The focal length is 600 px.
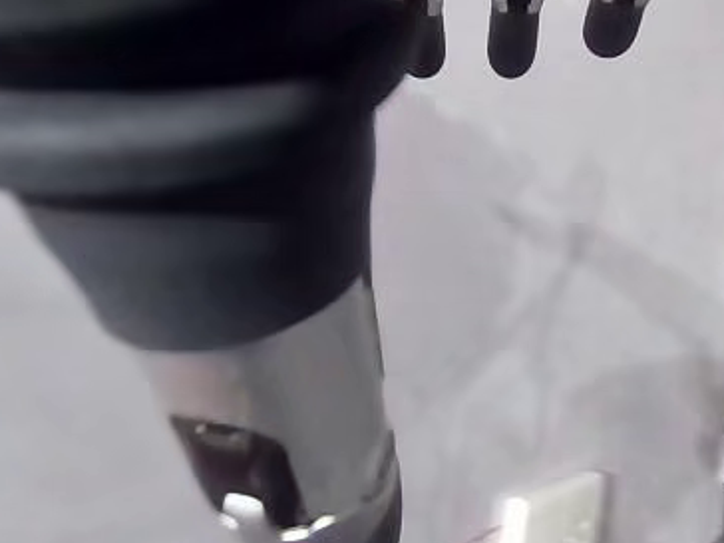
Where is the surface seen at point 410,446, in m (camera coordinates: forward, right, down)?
(0.265, 0.022, 0.074)

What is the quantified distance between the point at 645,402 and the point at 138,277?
469mm

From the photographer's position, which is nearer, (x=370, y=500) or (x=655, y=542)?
(x=370, y=500)

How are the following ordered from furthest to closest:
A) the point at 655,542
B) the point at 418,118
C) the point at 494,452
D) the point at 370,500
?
the point at 655,542, the point at 494,452, the point at 418,118, the point at 370,500

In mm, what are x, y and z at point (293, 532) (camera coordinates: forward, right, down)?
(96, -10, 39)

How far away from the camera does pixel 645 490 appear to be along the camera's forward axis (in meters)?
0.46

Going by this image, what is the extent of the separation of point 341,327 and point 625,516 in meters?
0.44

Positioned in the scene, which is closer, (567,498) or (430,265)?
(430,265)

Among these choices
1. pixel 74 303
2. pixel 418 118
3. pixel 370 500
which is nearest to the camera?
pixel 370 500

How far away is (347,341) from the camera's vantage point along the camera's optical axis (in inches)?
3.13

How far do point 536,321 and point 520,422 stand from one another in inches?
2.18

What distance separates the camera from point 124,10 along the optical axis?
48mm

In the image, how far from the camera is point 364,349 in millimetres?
84

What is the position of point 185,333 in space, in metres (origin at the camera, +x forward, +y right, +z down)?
(0.070, -0.019, 0.006)

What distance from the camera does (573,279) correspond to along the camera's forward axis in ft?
1.17

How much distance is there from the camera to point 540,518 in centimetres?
34.5

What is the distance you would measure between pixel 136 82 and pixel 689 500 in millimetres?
613

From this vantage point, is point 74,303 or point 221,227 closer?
point 221,227

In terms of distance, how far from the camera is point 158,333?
71 mm

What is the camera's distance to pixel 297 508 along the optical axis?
92 mm

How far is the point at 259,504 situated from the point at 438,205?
187 millimetres

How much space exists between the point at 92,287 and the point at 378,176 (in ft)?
0.56

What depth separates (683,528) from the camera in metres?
0.52
